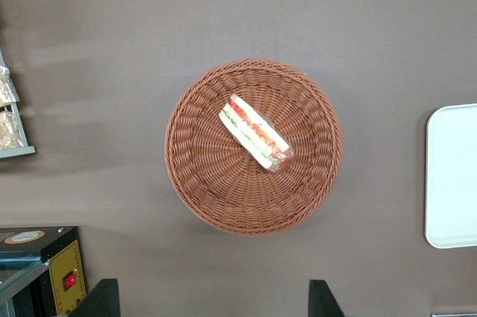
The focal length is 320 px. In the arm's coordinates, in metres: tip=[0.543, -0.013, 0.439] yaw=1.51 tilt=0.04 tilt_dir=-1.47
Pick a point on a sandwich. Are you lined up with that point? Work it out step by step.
Sandwich: pixel (255, 134)
Going straight down, the gripper lands at: (240, 170)
Gap right in the image ≈ 0.026 m
Gap up in the image ≈ 0.066 m
Image right, in the arm's axes = (cos(yaw), sin(yaw)) = (cos(1.51), sin(1.51)) = (0.061, 0.998)
Image up, in the arm's axes = (-sin(yaw), cos(yaw)) = (-0.998, 0.061)
Move = gap right × image right + gap up × image up = 0.026 × (0.061, 0.998) + 0.066 × (-0.998, 0.061) = (-0.064, 0.030) m
Goal = tip + move = (0.543, -0.013) + (-0.064, 0.030) = (0.479, 0.017) m
Length of the move = √((-0.064)² + 0.030²) = 0.071 m
Lined up (within 0.02 m)? 0.071 ≥ 0.02, so no
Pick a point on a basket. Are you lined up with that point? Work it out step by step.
Basket: pixel (195, 181)
Going straight down, the gripper lands at: (240, 170)
Gap right in the image ≈ -0.082 m
Gap up in the image ≈ -0.020 m
Image right, in the arm's axes = (cos(yaw), sin(yaw)) = (cos(1.51), sin(1.51)) = (0.061, 0.998)
Image up, in the arm's axes = (-sin(yaw), cos(yaw)) = (-0.998, 0.061)
Move = gap right × image right + gap up × image up = -0.082 × (0.061, 0.998) + (-0.020) × (-0.998, 0.061) = (0.015, -0.083) m
Goal = tip + move = (0.543, -0.013) + (0.015, -0.083) = (0.558, -0.096) m
Length of the move = √(0.015² + (-0.083)²) = 0.084 m
Lined up (within 0.02 m)? 0.084 ≥ 0.02, so no
